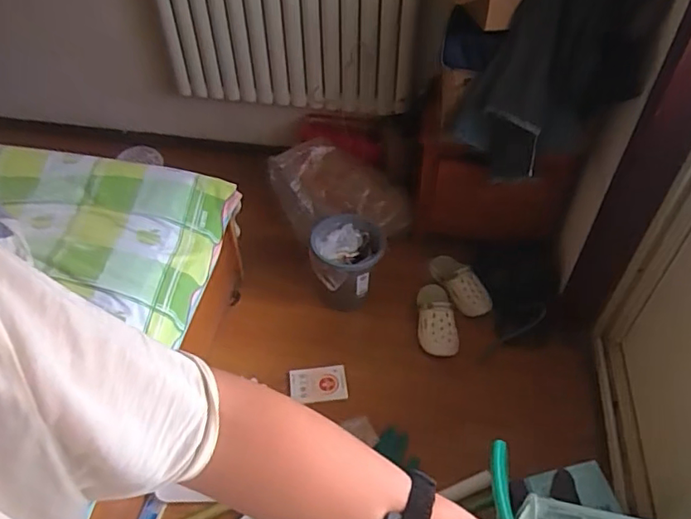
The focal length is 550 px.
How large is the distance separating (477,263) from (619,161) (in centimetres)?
62.0

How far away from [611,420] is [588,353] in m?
0.221

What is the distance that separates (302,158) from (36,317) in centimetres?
176.8

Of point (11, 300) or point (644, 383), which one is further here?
point (644, 383)

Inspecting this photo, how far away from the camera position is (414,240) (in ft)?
6.770

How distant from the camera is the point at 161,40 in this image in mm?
2018

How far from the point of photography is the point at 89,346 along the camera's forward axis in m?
0.301

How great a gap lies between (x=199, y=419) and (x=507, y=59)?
1.459m

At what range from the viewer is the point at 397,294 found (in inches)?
77.23

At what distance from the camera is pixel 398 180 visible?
2.016 metres

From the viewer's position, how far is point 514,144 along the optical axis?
1.537 meters

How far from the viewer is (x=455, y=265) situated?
1.970 metres

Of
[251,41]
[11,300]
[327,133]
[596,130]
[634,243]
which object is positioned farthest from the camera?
[327,133]

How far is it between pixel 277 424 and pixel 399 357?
1443 millimetres

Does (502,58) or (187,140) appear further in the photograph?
(187,140)

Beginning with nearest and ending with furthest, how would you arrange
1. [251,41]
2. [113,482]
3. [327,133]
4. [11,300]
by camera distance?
[11,300] < [113,482] < [251,41] < [327,133]

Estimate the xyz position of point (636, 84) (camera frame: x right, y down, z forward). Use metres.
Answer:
(0.710, -0.425, 1.341)

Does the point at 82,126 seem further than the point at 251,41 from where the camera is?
Yes

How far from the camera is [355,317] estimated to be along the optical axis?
1.910 meters

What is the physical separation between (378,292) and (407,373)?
1.126 feet

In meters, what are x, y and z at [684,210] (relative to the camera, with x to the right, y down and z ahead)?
(0.839, -0.122, 1.359)

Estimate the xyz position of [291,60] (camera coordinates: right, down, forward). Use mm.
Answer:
(-193, -707, 1959)

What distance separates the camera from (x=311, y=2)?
6.047ft
